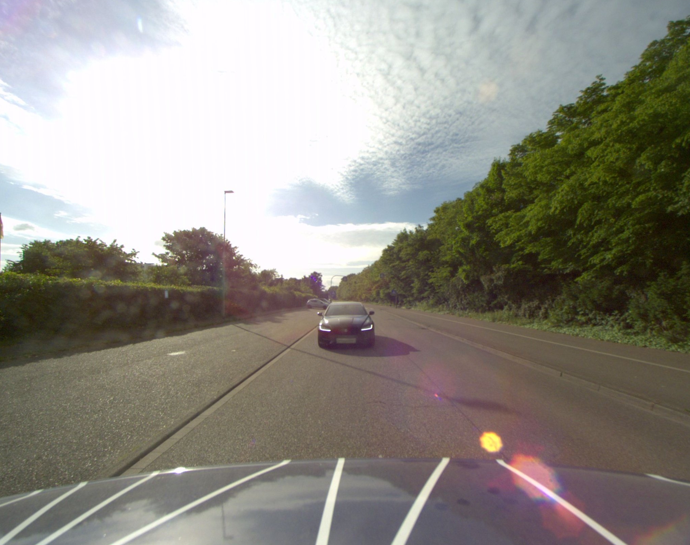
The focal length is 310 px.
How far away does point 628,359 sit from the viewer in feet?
25.6

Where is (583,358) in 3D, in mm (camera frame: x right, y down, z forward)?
(6386, 2320, 8162)

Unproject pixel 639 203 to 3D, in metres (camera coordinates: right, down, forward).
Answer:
(9.55, -2.19, 10.44)

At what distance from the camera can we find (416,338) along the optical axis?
1283 centimetres

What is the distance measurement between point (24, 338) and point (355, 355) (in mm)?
9262

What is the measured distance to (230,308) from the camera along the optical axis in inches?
888

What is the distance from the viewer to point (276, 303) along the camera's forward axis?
35878mm

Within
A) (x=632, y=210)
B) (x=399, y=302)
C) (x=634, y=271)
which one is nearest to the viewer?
(x=632, y=210)

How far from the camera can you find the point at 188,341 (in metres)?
11.3

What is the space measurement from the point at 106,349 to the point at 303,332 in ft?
27.6

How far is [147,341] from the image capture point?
10.8m

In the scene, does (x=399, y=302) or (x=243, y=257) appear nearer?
(x=243, y=257)

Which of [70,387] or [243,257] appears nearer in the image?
[70,387]

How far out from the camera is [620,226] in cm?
1121

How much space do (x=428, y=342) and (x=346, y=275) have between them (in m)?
48.6

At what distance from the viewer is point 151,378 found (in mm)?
6098

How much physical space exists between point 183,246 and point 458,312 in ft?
95.3

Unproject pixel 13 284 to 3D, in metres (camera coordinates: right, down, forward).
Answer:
(-9.72, 0.38, 8.94)

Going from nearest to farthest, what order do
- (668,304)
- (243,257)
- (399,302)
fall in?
1. (668,304)
2. (243,257)
3. (399,302)

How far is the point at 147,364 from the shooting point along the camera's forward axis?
24.2 feet

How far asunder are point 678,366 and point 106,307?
56.2ft

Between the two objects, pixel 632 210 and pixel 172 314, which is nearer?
pixel 632 210

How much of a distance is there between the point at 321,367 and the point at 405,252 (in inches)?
1488
